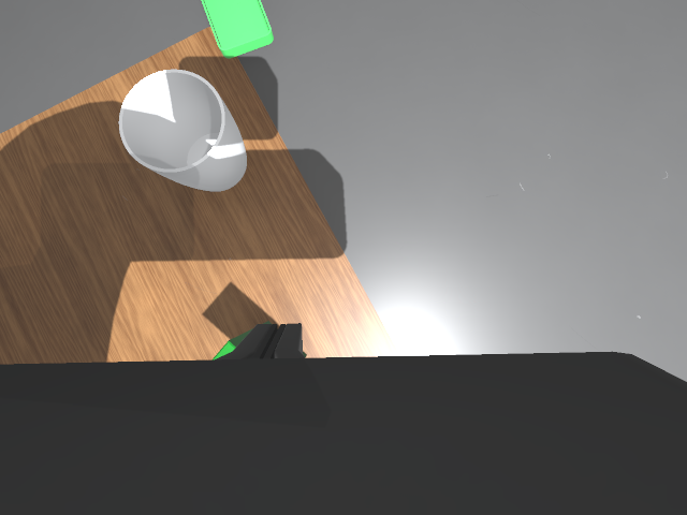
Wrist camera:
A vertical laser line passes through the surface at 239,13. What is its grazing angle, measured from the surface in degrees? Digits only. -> 90
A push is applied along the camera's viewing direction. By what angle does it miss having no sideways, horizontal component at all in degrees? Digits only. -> 4
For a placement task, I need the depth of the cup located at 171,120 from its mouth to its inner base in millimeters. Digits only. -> 80
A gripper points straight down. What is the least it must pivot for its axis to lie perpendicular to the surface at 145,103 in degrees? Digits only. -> 89
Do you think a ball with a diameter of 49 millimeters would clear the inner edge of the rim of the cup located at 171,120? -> yes
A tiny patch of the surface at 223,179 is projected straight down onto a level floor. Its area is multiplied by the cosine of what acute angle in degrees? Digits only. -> 83
